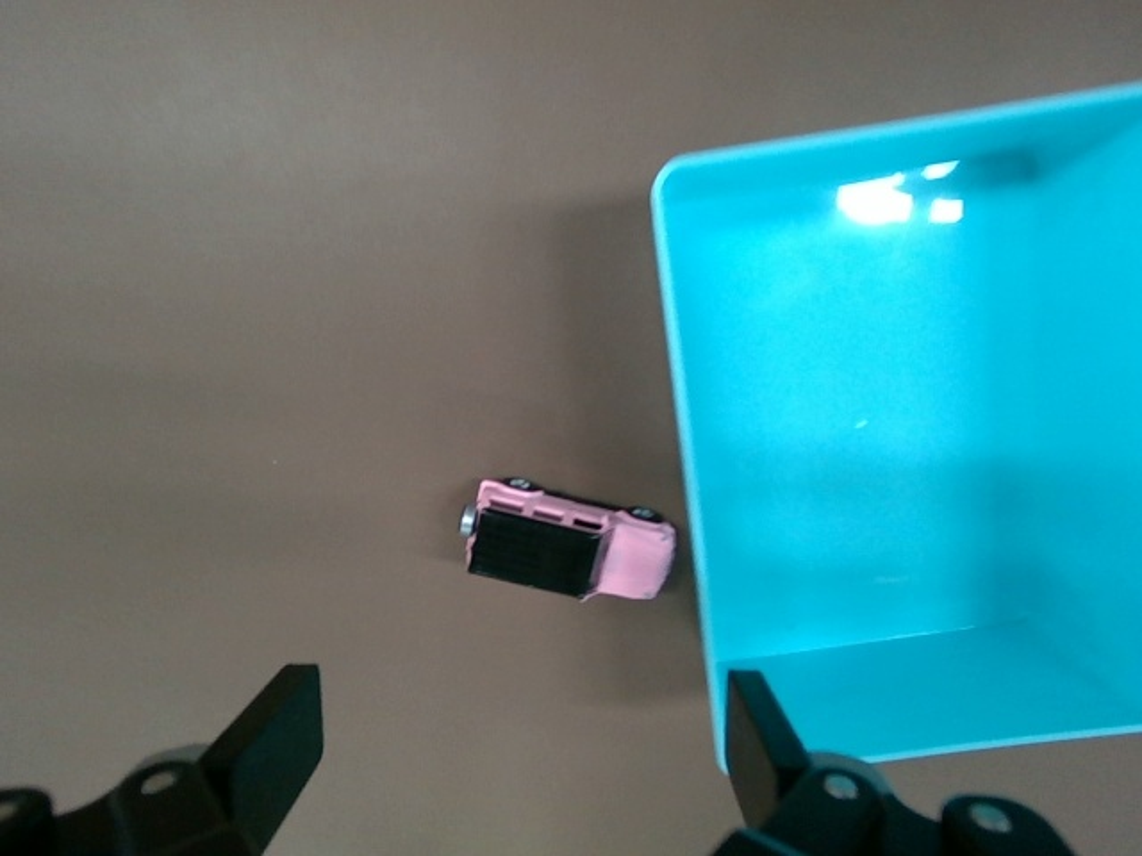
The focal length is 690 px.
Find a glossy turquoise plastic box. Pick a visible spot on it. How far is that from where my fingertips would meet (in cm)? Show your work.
Where the fingertips would meet: at (529, 682), depth ≈ 16.4 cm
Glossy turquoise plastic box: at (905, 302), depth ≈ 41.4 cm
Ahead = object depth − fingertip depth = 41.4 − 16.4 = 25.0 cm
Right of the fingertips ≈ 21.0 cm
Down from the fingertips ≈ -13.7 cm
Total distance = √(ahead² + right² + down²) = √(25.0² + 21.0² + (-13.7)²) = 35.4 cm
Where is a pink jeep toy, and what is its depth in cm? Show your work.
Pixel: (532, 535)
Opposite edges: (463, 517), (670, 566)
Size in pixels = √((670 − 463)² + (566 − 517)²) = 213 px
Physical size ≈ 12.9 cm
Distance from the camera = focal length × physical size / size in pixels = 690 × 12.9 / 213 = 41.8 cm
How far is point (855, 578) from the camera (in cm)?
45.1
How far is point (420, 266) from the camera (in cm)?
41.4
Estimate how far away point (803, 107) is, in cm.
39.4
